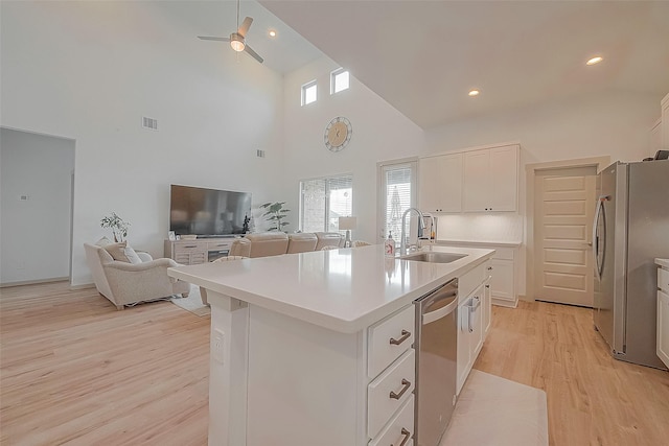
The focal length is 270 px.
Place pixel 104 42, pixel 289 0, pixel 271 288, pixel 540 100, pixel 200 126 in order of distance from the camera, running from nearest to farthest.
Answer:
1. pixel 271 288
2. pixel 289 0
3. pixel 540 100
4. pixel 104 42
5. pixel 200 126

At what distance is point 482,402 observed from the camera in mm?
1794

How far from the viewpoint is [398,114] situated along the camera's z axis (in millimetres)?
5680

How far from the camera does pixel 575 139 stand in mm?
3854

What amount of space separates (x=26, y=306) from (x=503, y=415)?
554 centimetres

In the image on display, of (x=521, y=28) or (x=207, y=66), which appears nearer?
(x=521, y=28)

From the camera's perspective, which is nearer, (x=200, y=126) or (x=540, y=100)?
(x=540, y=100)

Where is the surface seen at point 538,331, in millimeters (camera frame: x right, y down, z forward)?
(2261, 1203, 2986)

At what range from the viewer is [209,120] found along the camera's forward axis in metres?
6.39

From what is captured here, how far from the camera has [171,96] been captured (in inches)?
227

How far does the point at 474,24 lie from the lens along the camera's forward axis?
7.91ft

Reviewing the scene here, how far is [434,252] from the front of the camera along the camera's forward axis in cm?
232

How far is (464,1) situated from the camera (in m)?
2.16

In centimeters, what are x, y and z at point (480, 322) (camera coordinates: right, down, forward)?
(116, 79, 214)

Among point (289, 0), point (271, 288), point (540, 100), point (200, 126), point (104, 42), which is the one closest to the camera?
point (271, 288)

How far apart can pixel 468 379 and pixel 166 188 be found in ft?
20.1

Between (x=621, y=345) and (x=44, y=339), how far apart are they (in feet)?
17.5

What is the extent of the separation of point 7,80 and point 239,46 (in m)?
3.51

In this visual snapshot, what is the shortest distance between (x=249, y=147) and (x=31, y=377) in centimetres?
605

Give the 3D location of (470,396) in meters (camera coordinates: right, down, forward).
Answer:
(0.94, 1.20, 1.86)

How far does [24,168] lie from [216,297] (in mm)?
6451

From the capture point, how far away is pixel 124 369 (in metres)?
2.12

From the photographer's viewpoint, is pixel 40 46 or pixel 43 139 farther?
pixel 43 139
